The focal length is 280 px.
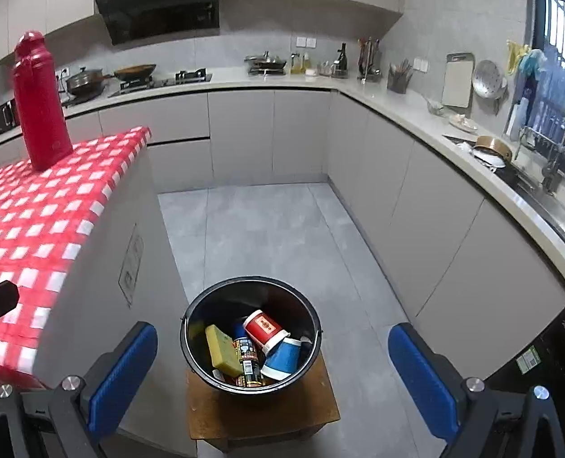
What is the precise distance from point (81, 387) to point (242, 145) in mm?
1932

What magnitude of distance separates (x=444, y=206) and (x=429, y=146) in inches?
9.82

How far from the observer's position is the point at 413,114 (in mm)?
1197

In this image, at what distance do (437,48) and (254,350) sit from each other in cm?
196.4

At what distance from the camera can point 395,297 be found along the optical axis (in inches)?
52.88

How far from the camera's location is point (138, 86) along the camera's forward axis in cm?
161.1

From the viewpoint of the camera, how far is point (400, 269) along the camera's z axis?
4.161 ft

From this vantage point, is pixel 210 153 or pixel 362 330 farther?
pixel 210 153

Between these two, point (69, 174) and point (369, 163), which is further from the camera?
point (369, 163)

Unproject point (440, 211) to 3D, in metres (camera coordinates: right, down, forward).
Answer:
(0.610, -0.074, 0.941)

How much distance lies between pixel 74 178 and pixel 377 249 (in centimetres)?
143.0

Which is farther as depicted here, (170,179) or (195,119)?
(170,179)

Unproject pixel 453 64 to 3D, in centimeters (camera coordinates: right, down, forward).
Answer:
(104.0, -100.9, 120.9)

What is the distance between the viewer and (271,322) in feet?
1.724

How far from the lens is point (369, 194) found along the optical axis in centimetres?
150.0

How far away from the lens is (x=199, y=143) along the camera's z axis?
1.784m

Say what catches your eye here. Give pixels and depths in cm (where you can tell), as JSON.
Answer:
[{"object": "bucket", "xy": [197, 353]}, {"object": "stool", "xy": [328, 407], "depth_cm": 54.3}]

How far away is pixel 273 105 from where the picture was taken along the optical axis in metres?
1.714
